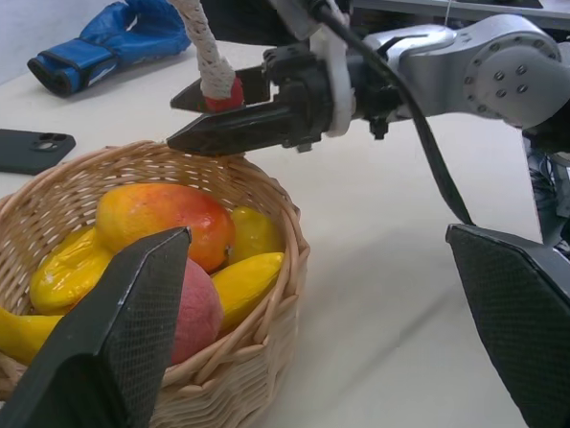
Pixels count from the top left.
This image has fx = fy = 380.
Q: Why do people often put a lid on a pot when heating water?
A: The lid keeps heat in, so the water boils sooner.
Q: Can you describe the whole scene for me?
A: A wicker basket holding yellow, orange and pinkish fruit sits on a pale tabletop. A silver and black robot arm reaches in from the right, with its dark gripper near the rim of the basket, and dark gripper fingers show at the bottom of the view. A blue glove-like item and a dark phone lie on the table behind the basket.
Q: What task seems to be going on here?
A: Two grippers seem to be handling a wicker basket of fruit.
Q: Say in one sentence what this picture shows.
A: A robot arm's gripper is beside a wicker basket of colourful fruit on a pale table.
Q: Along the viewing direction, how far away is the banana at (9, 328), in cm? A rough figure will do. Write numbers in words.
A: Fourteen centimetres.
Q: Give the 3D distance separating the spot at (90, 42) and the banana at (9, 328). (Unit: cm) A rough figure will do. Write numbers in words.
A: Sixty centimetres.
